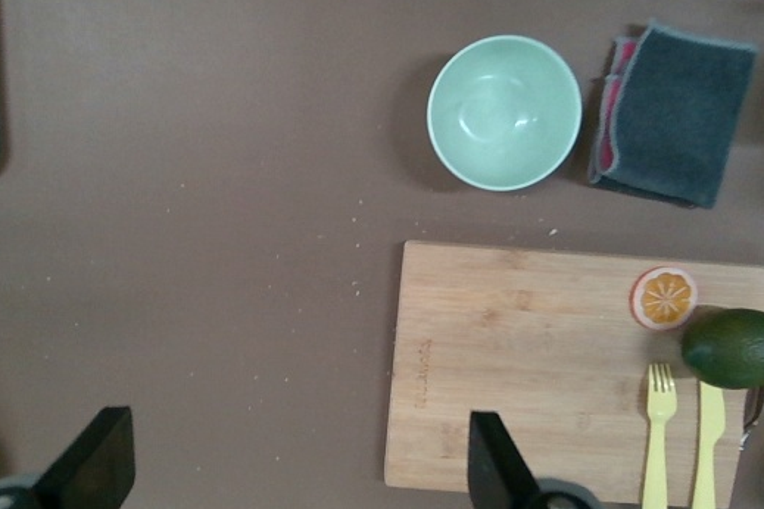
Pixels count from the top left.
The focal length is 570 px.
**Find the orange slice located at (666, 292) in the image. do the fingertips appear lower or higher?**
Lower.

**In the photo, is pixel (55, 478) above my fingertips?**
No.

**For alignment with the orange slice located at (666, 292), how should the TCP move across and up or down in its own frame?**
Right 297 mm, down 44 mm.

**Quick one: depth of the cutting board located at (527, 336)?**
511 mm.

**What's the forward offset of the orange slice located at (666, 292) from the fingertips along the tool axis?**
327 mm.

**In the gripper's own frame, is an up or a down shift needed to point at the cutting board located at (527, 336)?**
Down.

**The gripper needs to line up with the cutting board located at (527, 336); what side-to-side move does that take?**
Right 179 mm.

